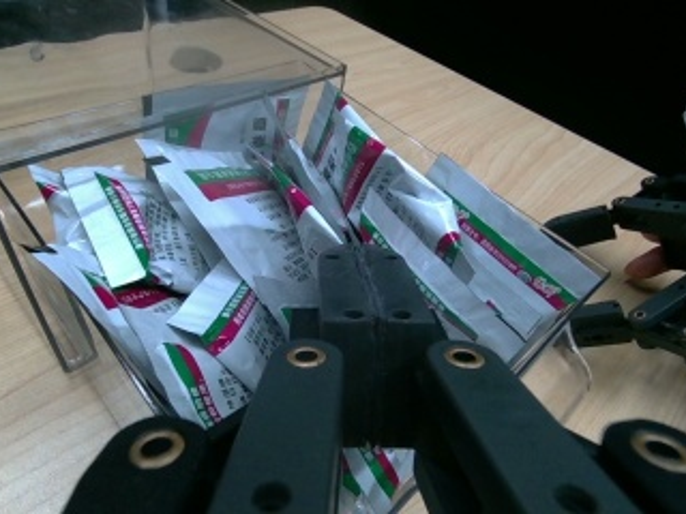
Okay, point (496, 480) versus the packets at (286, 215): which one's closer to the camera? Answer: Point (496, 480)
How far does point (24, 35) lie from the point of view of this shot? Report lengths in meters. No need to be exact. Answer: ~0.26 m
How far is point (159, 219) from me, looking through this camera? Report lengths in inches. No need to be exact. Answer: ~6 in
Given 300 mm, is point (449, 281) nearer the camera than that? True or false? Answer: True
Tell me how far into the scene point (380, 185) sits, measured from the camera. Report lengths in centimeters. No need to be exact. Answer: ~17 cm
